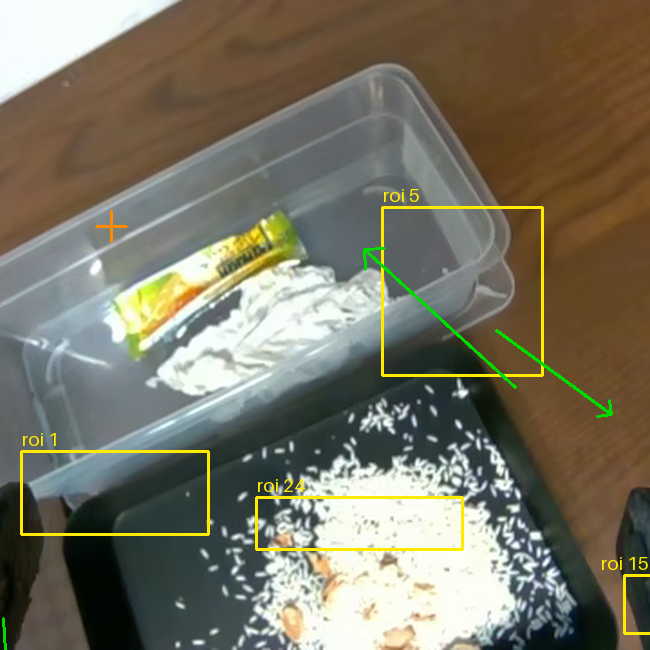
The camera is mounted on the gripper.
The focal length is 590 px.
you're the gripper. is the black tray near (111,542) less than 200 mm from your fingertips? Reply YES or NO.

NO

